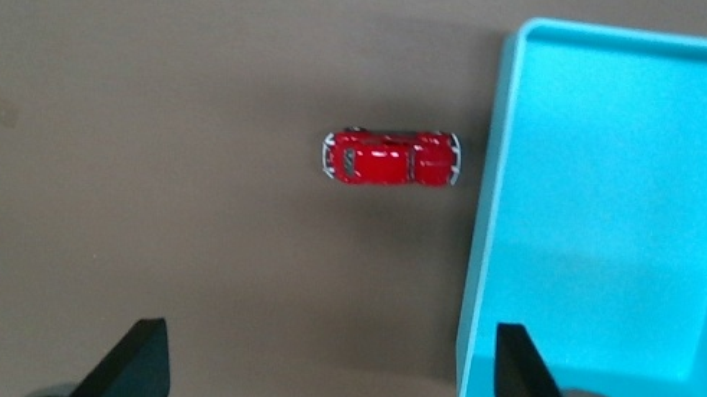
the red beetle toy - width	4 cm
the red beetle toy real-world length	12 cm
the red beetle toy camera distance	45 cm
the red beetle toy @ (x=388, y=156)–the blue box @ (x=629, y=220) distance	22 cm
